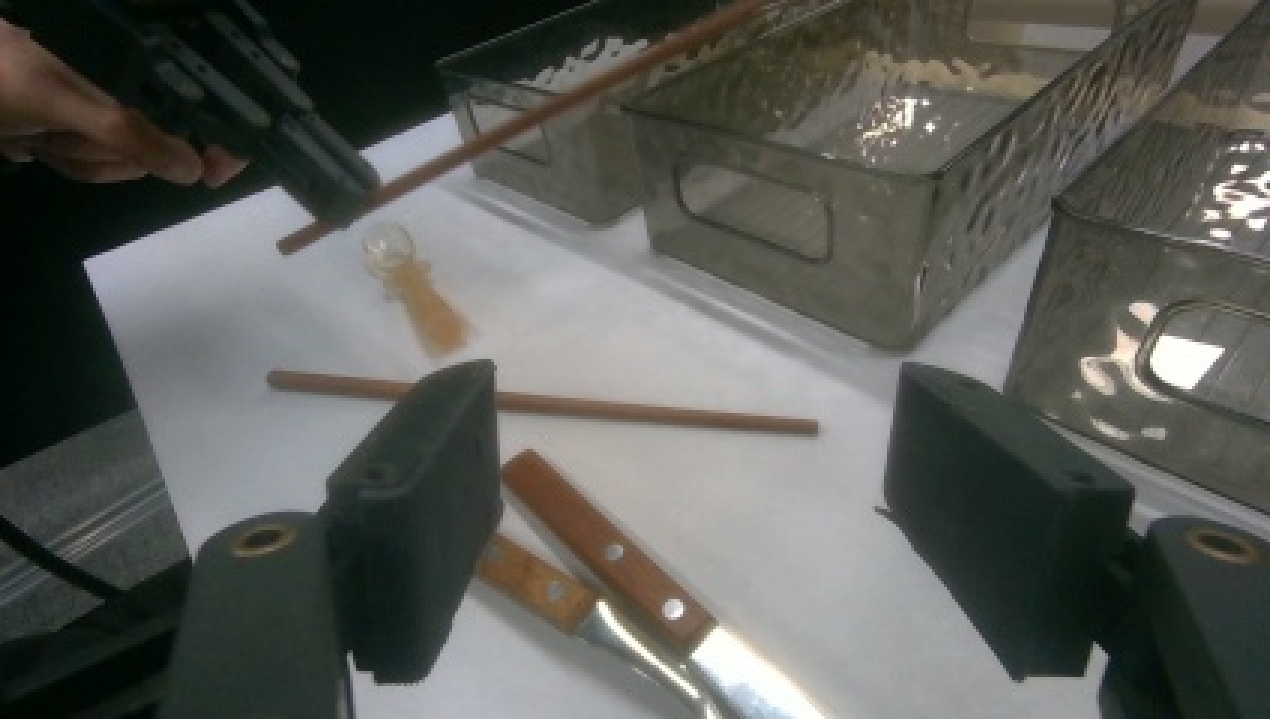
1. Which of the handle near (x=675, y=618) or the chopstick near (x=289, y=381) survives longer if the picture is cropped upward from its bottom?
the chopstick
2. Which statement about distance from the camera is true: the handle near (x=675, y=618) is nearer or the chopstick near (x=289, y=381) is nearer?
the handle is nearer
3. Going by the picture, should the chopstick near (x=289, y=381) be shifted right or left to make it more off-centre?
left
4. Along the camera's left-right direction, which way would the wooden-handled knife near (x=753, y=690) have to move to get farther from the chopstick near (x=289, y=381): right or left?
right
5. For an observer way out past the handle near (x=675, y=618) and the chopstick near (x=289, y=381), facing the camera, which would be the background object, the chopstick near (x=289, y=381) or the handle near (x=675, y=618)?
the handle
